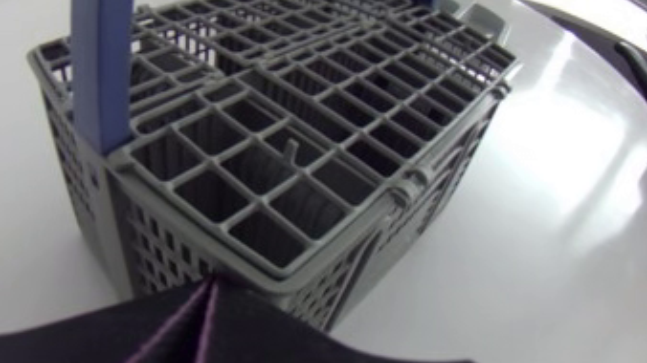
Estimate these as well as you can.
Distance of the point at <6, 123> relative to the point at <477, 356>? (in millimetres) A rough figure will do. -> 371 mm
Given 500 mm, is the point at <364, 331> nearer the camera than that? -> yes
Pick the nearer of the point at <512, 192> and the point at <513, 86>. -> the point at <512, 192>
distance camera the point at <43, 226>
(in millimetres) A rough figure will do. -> 220 mm
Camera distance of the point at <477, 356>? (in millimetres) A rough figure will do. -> 225 mm
